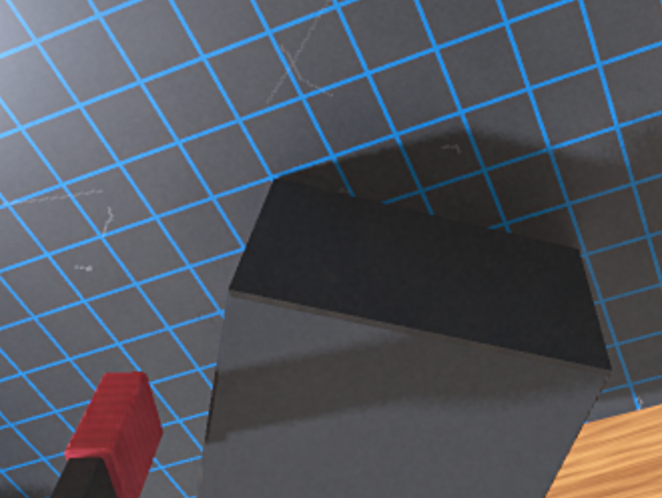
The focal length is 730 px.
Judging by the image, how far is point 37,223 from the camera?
17.7cm

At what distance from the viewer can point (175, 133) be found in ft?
0.52

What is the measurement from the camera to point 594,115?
142mm

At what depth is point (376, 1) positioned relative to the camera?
13.5 cm

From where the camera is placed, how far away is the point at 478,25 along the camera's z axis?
13.5 cm

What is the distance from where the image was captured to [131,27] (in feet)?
0.48

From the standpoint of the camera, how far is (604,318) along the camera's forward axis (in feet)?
0.56
